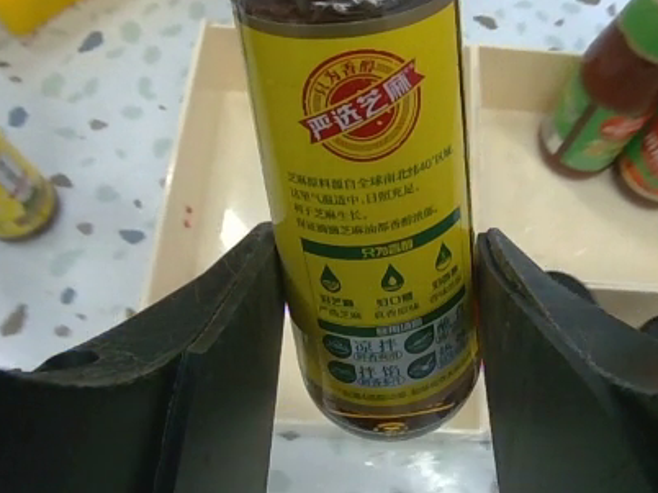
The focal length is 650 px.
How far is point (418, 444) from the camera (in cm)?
36.0
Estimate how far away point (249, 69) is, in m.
0.102
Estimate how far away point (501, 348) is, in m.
0.114
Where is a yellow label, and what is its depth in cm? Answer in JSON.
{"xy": [359, 107], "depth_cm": 9.6}
